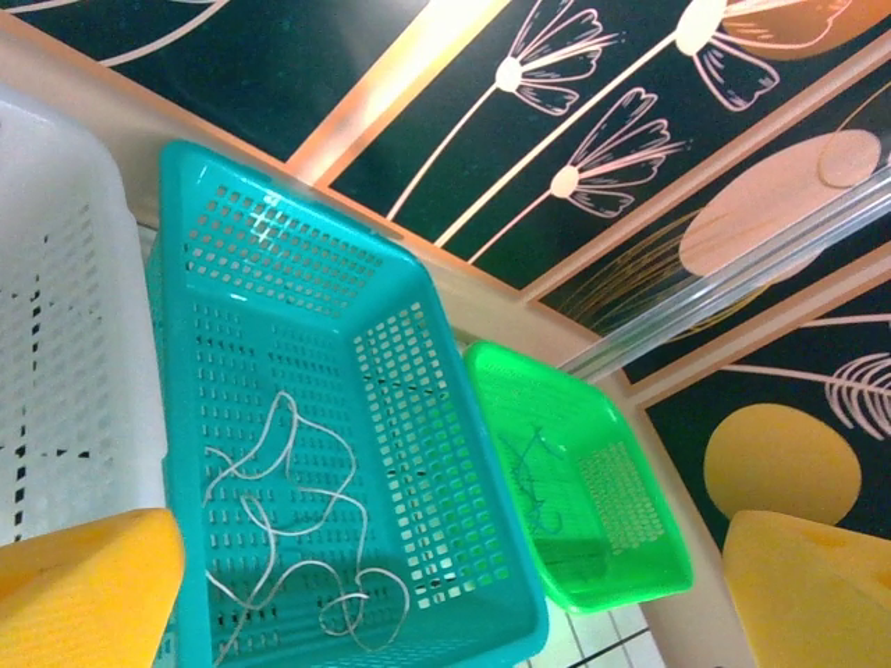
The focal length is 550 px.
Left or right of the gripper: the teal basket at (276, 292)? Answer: Left.
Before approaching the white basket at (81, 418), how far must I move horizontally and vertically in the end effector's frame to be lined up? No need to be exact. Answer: Left by 16 centimetres, then down by 7 centimetres.
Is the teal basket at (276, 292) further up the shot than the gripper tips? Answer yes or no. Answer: Yes.
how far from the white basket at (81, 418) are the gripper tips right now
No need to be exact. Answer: 22 centimetres.
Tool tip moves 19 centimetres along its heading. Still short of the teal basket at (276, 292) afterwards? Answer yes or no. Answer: Yes.
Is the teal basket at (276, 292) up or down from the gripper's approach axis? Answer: Down.
